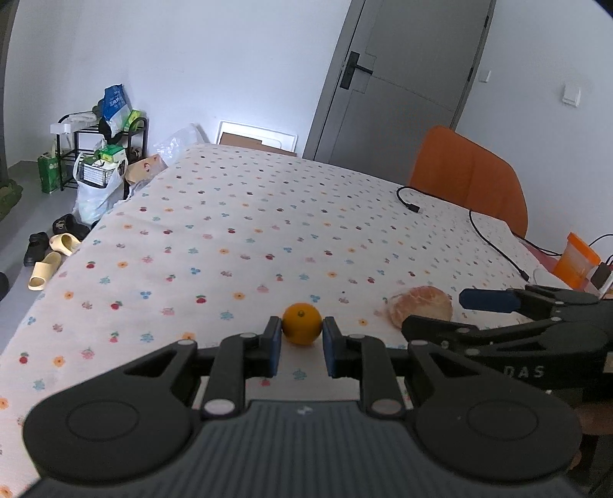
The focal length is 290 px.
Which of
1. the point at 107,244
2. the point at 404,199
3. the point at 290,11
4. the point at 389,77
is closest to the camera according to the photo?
the point at 107,244

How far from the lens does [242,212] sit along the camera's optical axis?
0.276 meters

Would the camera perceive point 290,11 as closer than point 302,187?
No

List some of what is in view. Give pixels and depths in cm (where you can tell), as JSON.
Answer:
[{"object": "flowered tablecloth", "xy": [249, 229], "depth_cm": 25.5}, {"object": "orange chair", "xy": [467, 175], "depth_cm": 72.4}, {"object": "peeled fruit", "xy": [420, 306], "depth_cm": 19.7}, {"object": "orange cup", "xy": [577, 260]}]

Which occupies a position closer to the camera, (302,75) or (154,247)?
(154,247)

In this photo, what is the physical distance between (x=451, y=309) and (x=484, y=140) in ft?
5.000

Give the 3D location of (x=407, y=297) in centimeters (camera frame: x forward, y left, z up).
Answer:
(20.3, -7.7, -3.1)

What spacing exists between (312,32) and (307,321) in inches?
65.00

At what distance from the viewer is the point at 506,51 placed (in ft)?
3.237

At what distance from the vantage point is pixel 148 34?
1.093m

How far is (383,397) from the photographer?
0.063 meters

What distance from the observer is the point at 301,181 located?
39.2 centimetres

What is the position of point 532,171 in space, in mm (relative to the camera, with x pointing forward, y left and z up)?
(927, -1014, 377)

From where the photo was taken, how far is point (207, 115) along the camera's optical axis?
1.454 metres

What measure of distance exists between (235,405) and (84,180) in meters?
1.669

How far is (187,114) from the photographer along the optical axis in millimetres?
1433

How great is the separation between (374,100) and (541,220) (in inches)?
43.57

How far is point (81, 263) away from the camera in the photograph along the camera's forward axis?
0.160 metres
